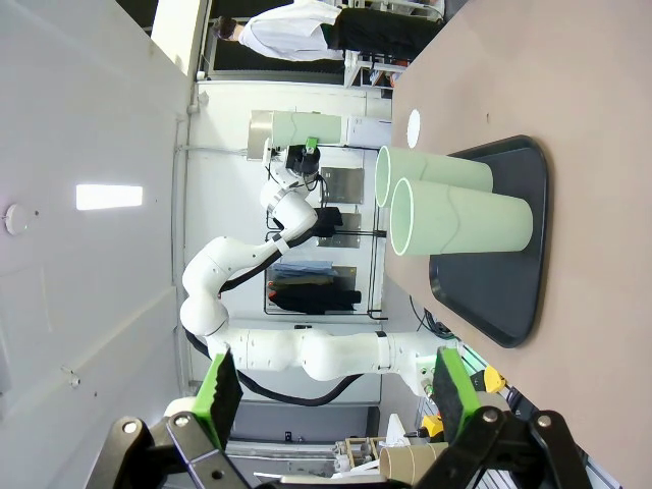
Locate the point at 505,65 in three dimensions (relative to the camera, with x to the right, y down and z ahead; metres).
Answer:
(0.244, -0.263, 0.432)

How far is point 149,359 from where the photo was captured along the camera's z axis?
334.1 cm

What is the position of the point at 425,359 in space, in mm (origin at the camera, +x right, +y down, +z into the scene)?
(238, 268, 894)

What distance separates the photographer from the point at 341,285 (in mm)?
3913

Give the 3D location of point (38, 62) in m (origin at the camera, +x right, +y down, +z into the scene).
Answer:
(-1.652, -1.075, 1.397)

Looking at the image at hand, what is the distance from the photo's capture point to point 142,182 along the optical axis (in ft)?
10.27

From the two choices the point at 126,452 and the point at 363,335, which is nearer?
the point at 126,452

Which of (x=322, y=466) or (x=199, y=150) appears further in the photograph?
(x=199, y=150)

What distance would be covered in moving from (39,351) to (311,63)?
13.887 feet

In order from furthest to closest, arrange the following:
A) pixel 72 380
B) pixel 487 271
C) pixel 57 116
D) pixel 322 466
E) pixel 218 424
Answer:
pixel 322 466 → pixel 72 380 → pixel 57 116 → pixel 487 271 → pixel 218 424

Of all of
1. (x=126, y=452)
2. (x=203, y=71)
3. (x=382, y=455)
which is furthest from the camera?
(x=203, y=71)

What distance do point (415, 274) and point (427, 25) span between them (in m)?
2.01

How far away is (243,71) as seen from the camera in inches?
165.27

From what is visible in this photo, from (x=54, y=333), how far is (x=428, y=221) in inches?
96.16

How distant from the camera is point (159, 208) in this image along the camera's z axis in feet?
11.79

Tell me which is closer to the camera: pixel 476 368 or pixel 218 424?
pixel 218 424

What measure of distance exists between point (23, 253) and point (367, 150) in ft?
11.71

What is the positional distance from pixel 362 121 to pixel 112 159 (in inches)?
106.21

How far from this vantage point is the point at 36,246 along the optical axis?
1669 mm

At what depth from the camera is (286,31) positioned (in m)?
2.00

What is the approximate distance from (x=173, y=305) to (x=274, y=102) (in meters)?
2.72

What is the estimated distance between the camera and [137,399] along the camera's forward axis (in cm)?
299.4

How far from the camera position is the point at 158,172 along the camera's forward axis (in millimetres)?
3488
